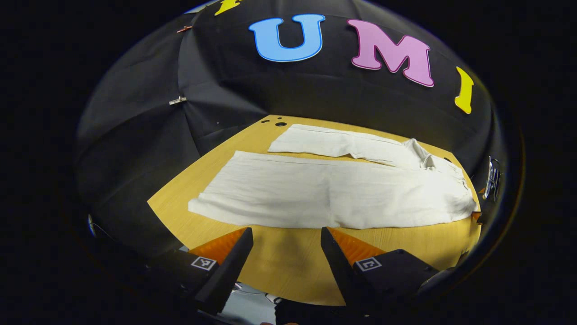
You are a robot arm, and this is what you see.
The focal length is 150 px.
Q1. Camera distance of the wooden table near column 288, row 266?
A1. The wooden table near column 288, row 266 has a depth from the camera of 6.3 inches.

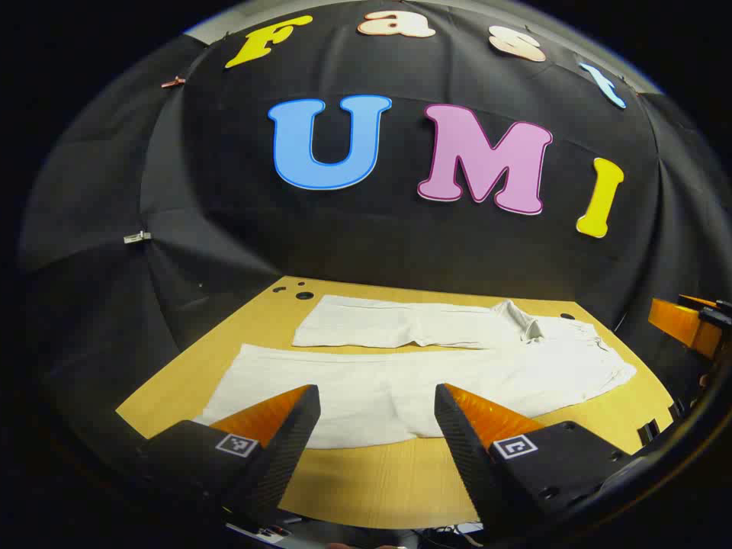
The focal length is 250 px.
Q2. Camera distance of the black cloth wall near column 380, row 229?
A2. The black cloth wall near column 380, row 229 has a depth from the camera of 23.1 inches.

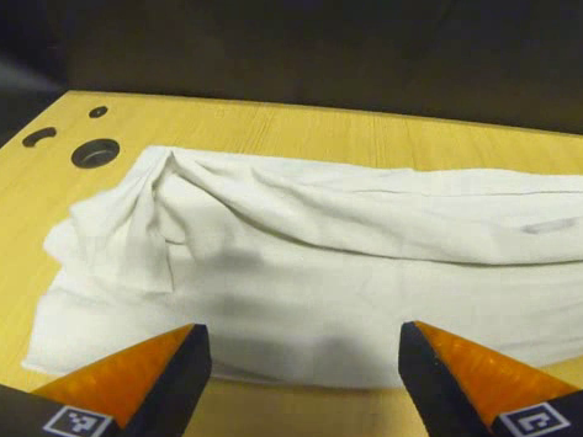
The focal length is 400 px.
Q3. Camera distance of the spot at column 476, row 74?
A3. The spot at column 476, row 74 has a depth from the camera of 13.5 inches.

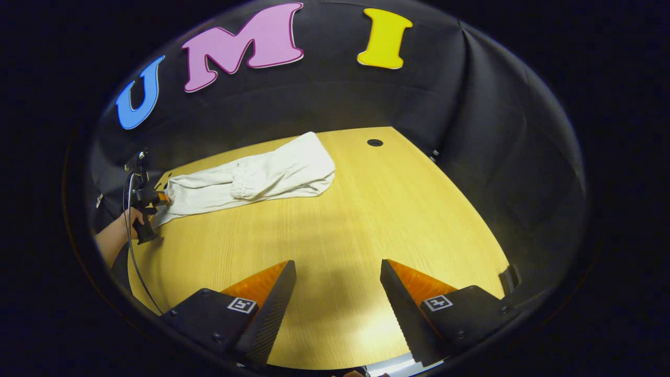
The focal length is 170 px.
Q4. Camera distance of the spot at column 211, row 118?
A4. The spot at column 211, row 118 has a depth from the camera of 15.3 inches.

